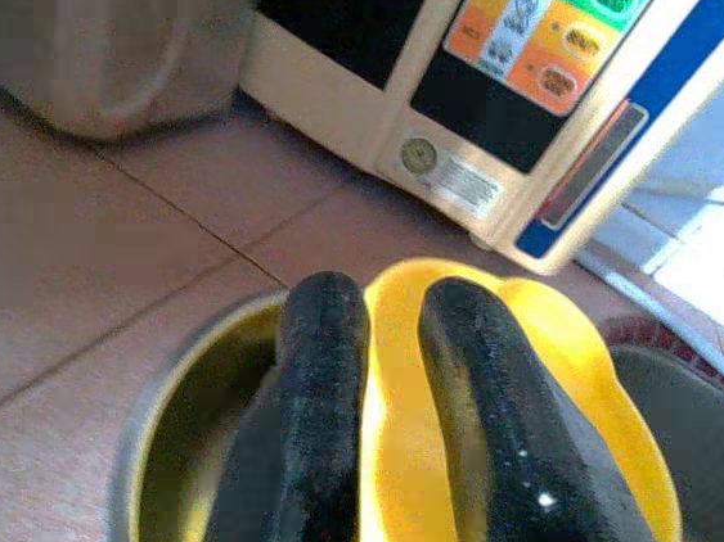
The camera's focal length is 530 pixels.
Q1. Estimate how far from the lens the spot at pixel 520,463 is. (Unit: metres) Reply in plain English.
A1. Looking through the camera, the spot at pixel 520,463 is about 0.058m away.

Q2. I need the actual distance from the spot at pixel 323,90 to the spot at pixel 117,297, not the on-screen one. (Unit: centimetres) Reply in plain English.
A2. Measured in 3D, the distance from the spot at pixel 323,90 to the spot at pixel 117,297 is 15.7cm.

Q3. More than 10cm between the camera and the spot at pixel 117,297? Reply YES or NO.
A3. YES.

